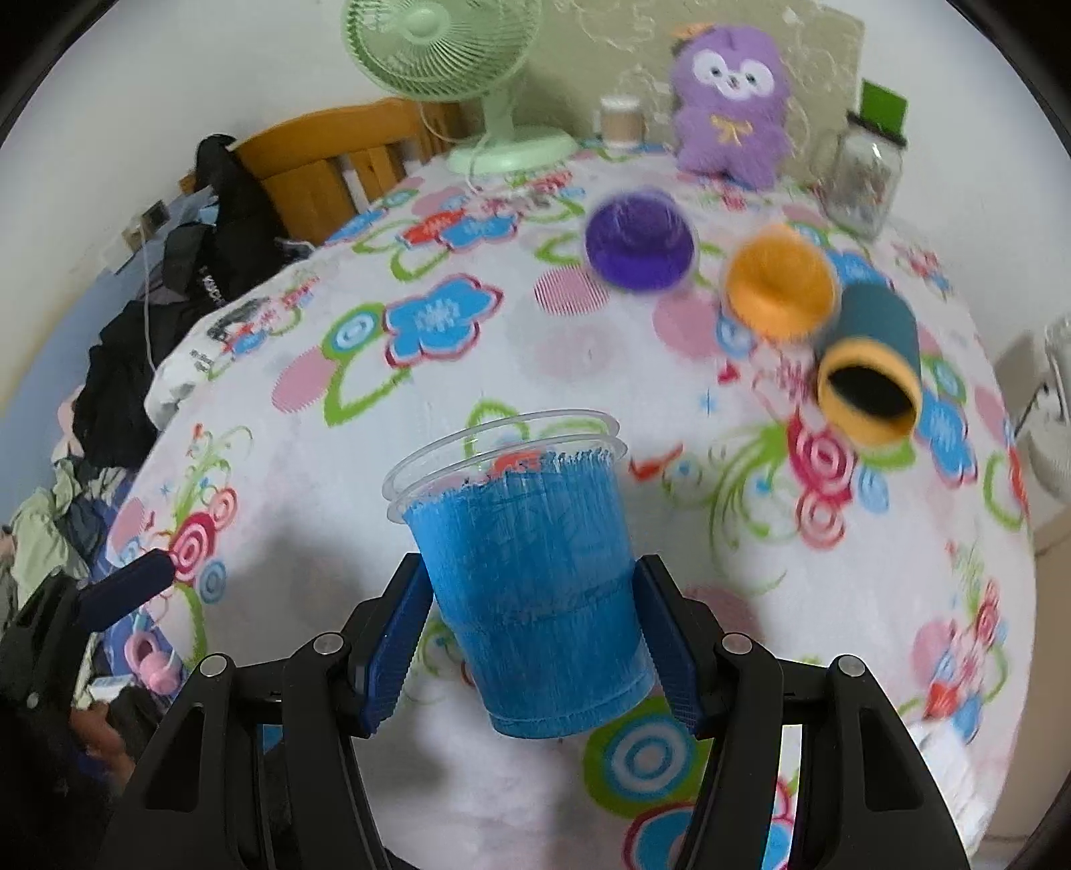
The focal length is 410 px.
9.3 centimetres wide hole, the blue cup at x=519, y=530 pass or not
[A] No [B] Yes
[B] Yes
